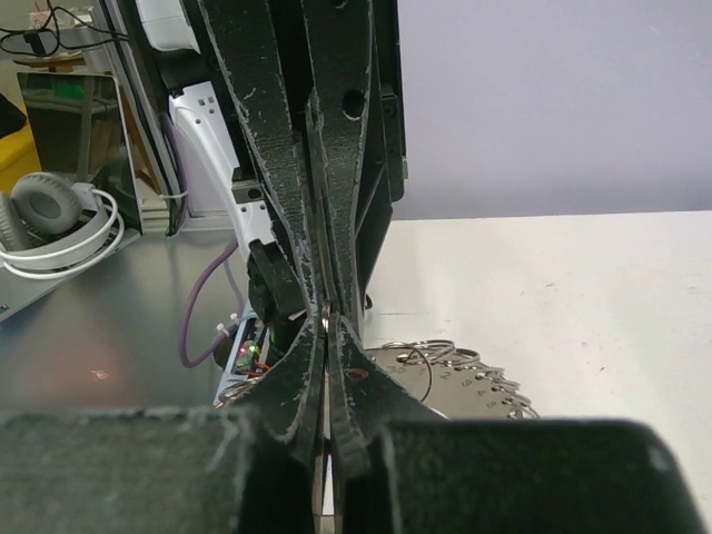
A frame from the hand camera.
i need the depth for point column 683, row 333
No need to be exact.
That's 0.54 meters.
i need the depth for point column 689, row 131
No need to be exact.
That's 0.70 meters.
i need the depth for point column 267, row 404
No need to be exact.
That's 0.08 meters.
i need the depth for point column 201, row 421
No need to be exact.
That's 0.03 meters.
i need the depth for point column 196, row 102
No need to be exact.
That's 0.46 meters.
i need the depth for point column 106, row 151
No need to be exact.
That's 0.75 meters.
